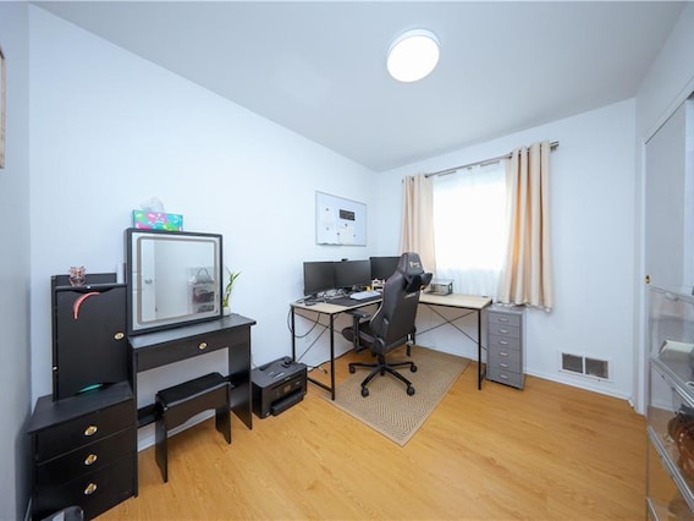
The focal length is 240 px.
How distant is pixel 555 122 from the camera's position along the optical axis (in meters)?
2.14

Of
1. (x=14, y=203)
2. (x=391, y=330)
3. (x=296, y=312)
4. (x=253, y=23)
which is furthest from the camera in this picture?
(x=296, y=312)

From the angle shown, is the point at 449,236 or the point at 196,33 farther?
the point at 449,236

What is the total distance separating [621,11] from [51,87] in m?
3.05

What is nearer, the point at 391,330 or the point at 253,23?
the point at 253,23

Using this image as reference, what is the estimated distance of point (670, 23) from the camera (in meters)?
1.20

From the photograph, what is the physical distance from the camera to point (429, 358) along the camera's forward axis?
9.08 feet

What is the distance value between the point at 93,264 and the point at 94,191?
43cm

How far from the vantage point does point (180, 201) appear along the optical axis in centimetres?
180

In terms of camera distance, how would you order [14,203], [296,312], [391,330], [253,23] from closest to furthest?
[14,203]
[253,23]
[391,330]
[296,312]

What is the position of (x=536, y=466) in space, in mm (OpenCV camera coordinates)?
(1147, 1232, 1338)

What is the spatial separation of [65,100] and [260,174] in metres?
1.12

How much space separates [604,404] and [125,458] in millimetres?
3321

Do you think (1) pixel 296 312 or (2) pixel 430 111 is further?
(1) pixel 296 312

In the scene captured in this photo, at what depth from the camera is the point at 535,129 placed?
7.37 ft

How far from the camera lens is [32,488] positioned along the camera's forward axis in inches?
43.5

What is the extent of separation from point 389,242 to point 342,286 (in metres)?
1.13

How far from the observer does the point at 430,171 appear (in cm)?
299

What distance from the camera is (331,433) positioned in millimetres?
1706

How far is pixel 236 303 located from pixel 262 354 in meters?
0.54

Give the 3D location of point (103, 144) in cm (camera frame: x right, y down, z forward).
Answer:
(-143, -69, 153)

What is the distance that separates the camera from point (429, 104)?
1.97m

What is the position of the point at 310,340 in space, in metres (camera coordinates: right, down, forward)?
(-0.37, 0.88, 2.65)
